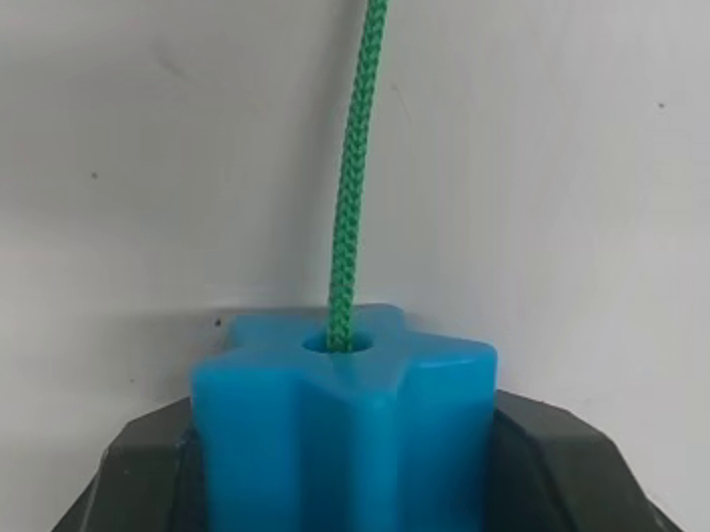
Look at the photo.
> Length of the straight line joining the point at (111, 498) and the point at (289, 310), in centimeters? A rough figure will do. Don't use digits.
four centimetres
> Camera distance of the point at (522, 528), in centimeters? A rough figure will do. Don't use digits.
seven centimetres
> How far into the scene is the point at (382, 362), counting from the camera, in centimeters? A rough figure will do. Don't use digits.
eight centimetres
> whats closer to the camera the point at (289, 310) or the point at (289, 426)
the point at (289, 426)
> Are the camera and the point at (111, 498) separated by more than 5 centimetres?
yes
